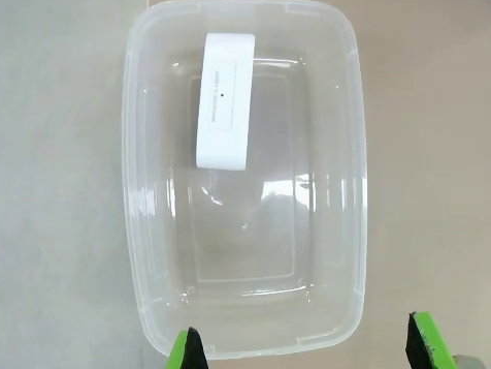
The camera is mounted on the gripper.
Query: In the real world, how wide is the clock? Reply in plain English.
Result: Edge to edge, the clock spans 4.6 centimeters.
Query: What is the depth value of the tub? Reply in plain English.
Result: The camera sees the tub at a depth of 33.8 centimeters.
Query: From this vantage point, how far off is the clock? Reply in plain English.
Result: Relative to the camera, the clock sits at a depth of 32.7 centimeters.
